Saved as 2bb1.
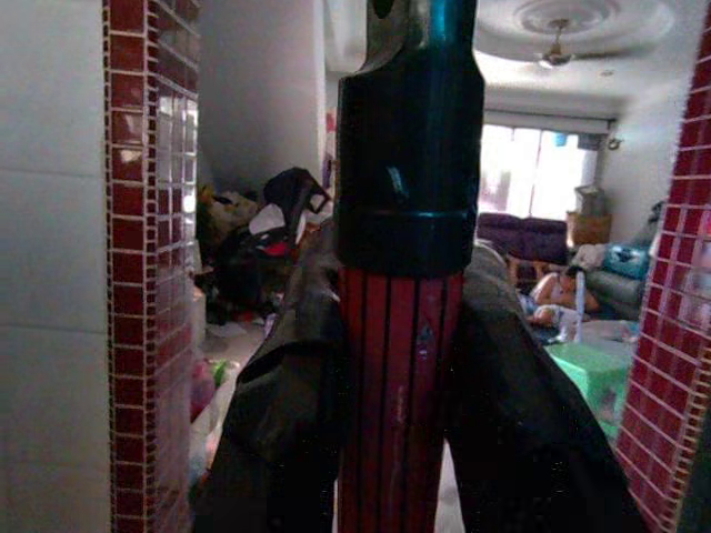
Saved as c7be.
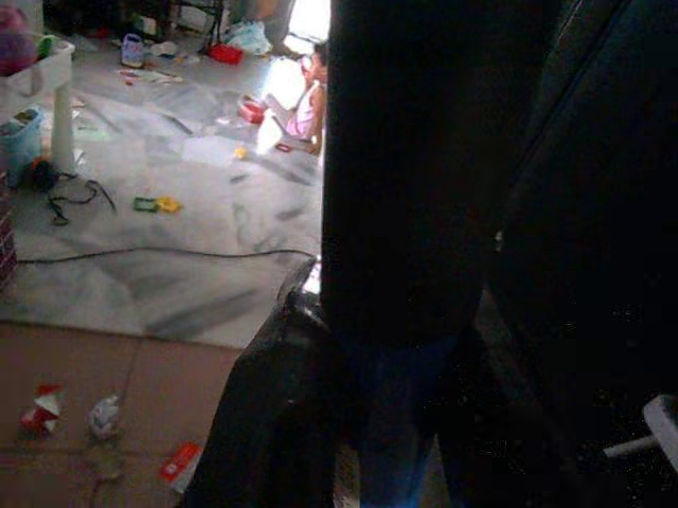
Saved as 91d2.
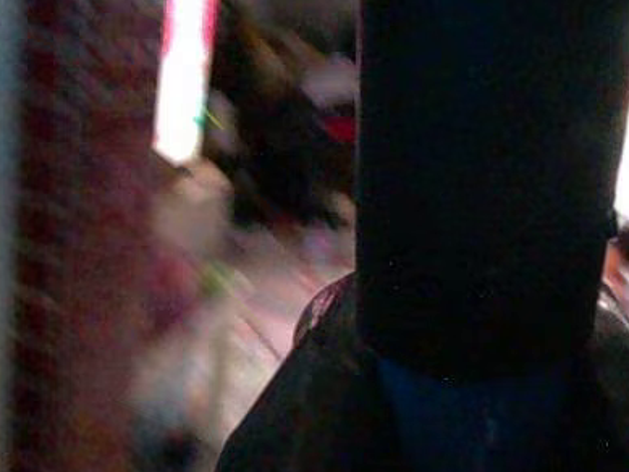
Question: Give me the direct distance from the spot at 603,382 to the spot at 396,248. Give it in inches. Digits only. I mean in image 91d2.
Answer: 1.0

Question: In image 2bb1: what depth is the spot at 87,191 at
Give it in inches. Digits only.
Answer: 23.7

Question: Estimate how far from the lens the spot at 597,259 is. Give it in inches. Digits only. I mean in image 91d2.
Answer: 2.4

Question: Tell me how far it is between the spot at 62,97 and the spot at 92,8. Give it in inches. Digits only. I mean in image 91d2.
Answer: 3.1

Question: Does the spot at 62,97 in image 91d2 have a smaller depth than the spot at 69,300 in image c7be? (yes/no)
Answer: Yes.

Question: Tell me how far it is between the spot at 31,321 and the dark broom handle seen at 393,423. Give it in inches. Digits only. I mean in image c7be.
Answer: 42.1

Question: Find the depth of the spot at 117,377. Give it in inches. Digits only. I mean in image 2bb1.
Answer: 26.1

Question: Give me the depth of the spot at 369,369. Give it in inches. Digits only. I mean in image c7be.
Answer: 2.6

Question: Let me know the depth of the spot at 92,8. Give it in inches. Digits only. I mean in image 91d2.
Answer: 21.5

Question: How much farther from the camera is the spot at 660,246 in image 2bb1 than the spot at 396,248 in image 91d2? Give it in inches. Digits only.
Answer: 29.4

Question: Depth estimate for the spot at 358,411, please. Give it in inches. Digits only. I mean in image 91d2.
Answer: 2.4

